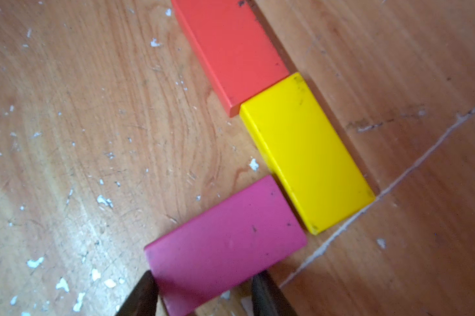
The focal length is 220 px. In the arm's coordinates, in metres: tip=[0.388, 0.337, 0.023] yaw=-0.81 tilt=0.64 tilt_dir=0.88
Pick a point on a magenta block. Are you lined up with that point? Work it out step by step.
Magenta block: pixel (226, 244)
Where the gripper would land if it went straight down: (207, 283)
Gap right in the image ≈ 0.009 m
Gap up in the image ≈ 0.016 m
Image right, in the arm's axes = (cos(yaw), sin(yaw)) = (cos(-0.81), sin(-0.81)) = (0.689, -0.724)
Image up, in the arm's axes = (-sin(yaw), cos(yaw)) = (0.724, 0.689)
Move = gap right × image right + gap up × image up = 0.009 × (0.689, -0.724) + 0.016 × (0.724, 0.689) = (0.018, 0.005) m
New position = tip + move = (0.388, 0.337) + (0.018, 0.005) = (0.406, 0.342) m
Distance to move = √(0.018² + 0.005²) = 0.019 m
Lined up (within 0.02 m)? 0.019 < 0.02, so yes
